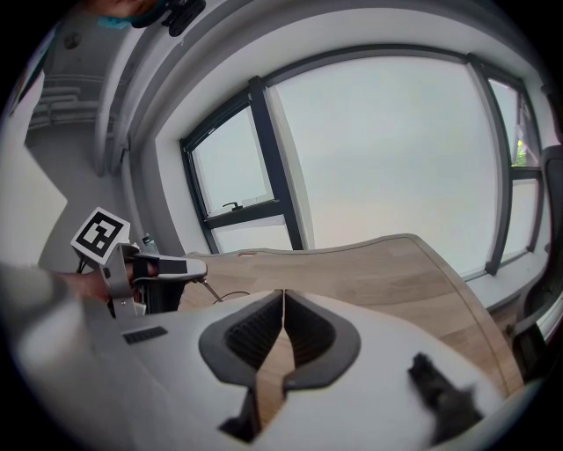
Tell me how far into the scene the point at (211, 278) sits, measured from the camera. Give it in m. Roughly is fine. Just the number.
0.45

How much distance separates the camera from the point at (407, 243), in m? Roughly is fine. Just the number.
0.32

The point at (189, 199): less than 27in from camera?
No.

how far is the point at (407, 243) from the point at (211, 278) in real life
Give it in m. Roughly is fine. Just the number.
0.69

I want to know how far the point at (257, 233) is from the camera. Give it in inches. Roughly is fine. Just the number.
41

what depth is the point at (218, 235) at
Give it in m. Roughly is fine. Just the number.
1.25

